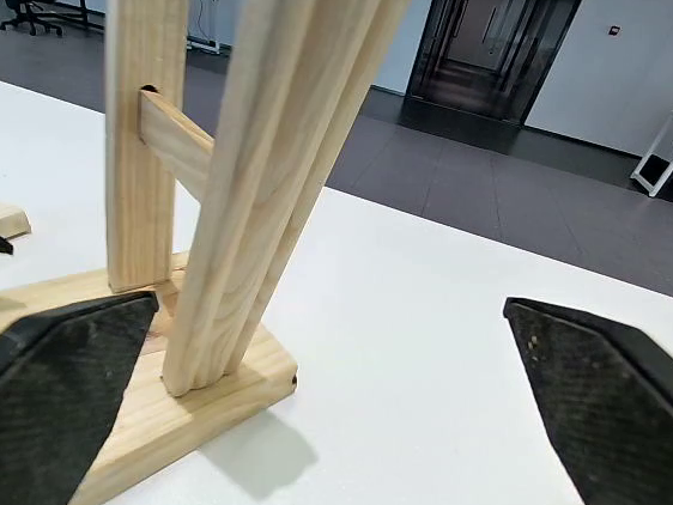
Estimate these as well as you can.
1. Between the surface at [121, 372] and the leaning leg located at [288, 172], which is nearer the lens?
The surface at [121, 372]
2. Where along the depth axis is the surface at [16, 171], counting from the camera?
36.8 centimetres
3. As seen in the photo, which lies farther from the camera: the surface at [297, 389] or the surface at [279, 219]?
The surface at [297, 389]
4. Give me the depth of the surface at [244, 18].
9.6 centimetres
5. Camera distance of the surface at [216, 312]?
15.6 centimetres
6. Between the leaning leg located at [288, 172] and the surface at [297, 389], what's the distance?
15.1 centimetres
